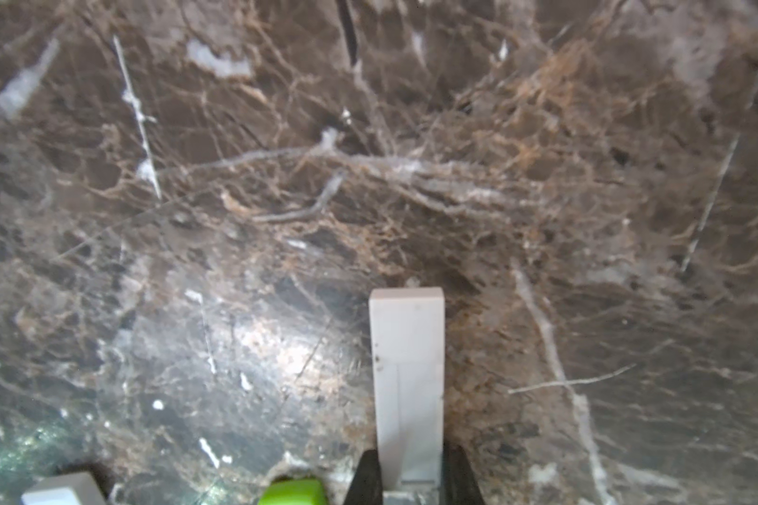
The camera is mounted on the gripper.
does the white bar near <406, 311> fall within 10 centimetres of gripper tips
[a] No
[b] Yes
b
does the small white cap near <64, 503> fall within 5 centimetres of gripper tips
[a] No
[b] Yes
a
